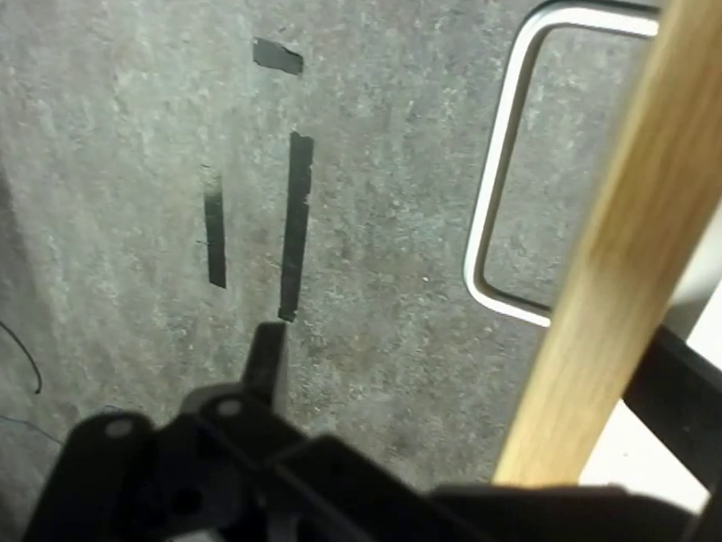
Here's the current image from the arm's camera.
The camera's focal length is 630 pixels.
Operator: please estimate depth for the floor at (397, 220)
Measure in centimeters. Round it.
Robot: 115
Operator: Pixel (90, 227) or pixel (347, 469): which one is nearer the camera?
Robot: pixel (347, 469)
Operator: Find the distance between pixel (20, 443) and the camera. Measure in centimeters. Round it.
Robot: 262
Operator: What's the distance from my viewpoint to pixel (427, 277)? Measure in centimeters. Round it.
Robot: 120
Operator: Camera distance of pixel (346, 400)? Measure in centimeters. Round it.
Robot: 153
